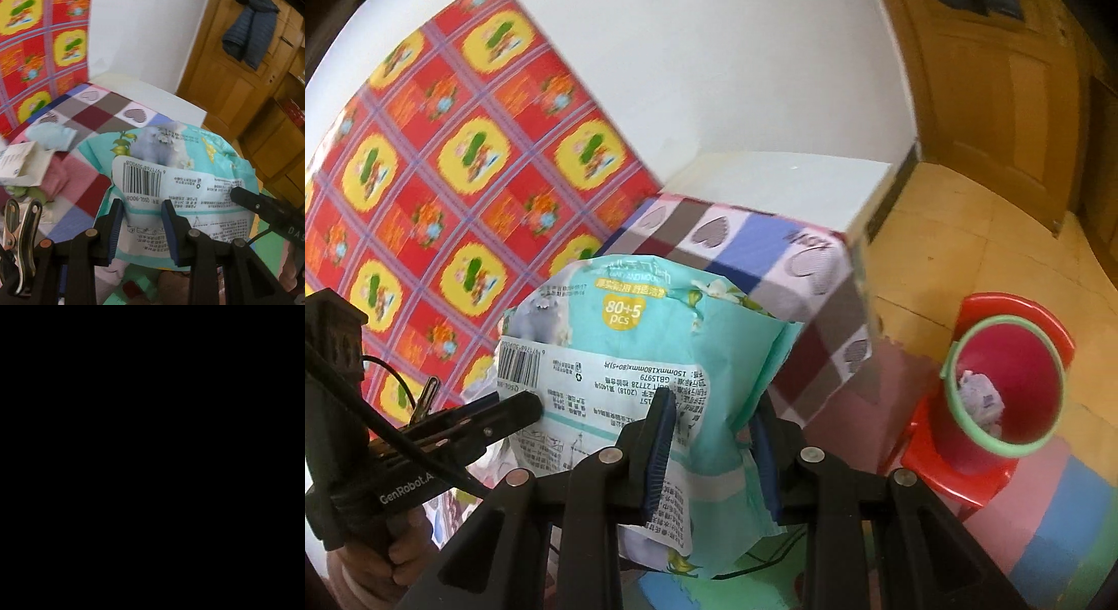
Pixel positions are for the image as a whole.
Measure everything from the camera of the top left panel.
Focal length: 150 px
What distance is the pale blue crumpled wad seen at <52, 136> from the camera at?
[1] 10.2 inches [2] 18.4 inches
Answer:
1
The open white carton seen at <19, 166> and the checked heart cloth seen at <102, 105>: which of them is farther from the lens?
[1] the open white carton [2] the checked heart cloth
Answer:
2
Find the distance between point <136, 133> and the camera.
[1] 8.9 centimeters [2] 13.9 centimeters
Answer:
2
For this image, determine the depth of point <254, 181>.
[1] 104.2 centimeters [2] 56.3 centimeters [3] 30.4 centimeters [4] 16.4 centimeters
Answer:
4
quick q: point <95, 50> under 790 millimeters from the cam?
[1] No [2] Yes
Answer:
2
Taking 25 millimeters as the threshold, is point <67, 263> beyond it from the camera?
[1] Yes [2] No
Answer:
1
